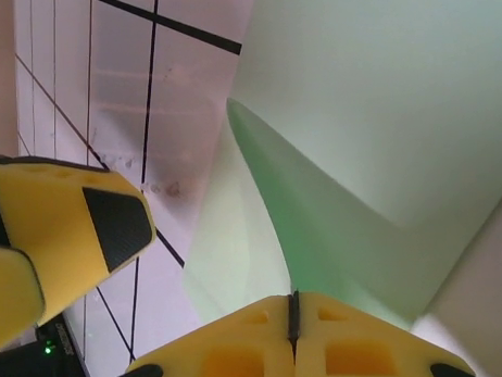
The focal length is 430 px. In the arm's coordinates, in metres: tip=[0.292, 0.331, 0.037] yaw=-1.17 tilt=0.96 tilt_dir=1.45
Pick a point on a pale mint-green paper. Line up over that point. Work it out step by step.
Pale mint-green paper: pixel (427, 28)
Going straight down, the gripper lands at: (370, 292)
Offset right in the picture: about 0.018 m
Offset up in the picture: about 0.062 m
Picture right, in the arm's axes = (cos(yaw), sin(yaw)) = (cos(-1.17), sin(-1.17)) = (0.390, -0.921)
Picture up, in the arm's axes = (-sin(yaw), cos(yaw)) = (0.921, 0.390)
Move = offset right * picture right + offset up * picture up = 0.018 * (0.390, -0.921) + 0.062 * (0.921, 0.390) = (0.064, 0.008) m
Target = tip + move = (0.292, 0.331) + (0.064, 0.008) = (0.356, 0.339) m
Length of the move = sqrt(0.064^2 + 0.008^2) = 0.064 m
Lined up to begin with (within 0.02 m)? 0.064 >= 0.02, so no
